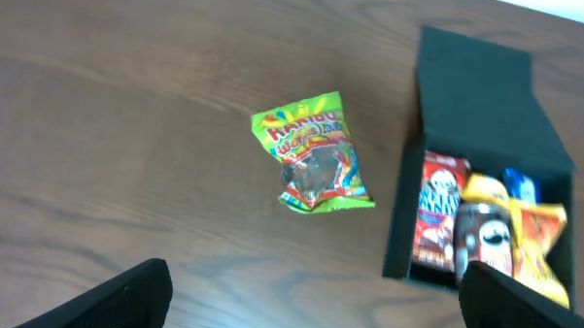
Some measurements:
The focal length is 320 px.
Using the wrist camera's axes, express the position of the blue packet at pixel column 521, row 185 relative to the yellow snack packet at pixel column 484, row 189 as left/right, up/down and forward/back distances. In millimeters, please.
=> 59 mm to the right / 4 mm up / 17 mm forward
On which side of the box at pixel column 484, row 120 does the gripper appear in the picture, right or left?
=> Left
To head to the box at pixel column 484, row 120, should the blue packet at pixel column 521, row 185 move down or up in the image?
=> Up
